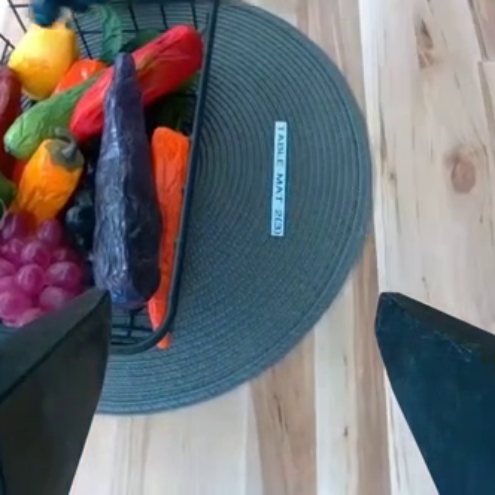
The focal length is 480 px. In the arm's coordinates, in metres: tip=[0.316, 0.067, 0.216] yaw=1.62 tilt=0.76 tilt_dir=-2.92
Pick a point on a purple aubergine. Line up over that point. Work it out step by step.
Purple aubergine: pixel (121, 182)
Spot straight below the gripper: (284, 393)
Gap right in the image ≈ -0.087 m
Gap up in the image ≈ 0.116 m
Image right, in the arm's axes = (cos(yaw), sin(yaw)) = (cos(1.62), sin(1.62)) = (-0.049, 0.999)
Image up, in the arm's axes = (-sin(yaw), cos(yaw)) = (-0.999, -0.049)
Move = gap right × image right + gap up × image up = -0.087 × (-0.049, 0.999) + 0.116 × (-0.999, -0.049) = (-0.112, -0.093) m
Goal = tip + move = (0.316, 0.067) + (-0.112, -0.093) = (0.204, -0.026) m
Distance to move = √((-0.112)² + (-0.093)²) = 0.146 m
Lined up before the move (within 0.02 m)? 0.146 ≥ 0.02, so no
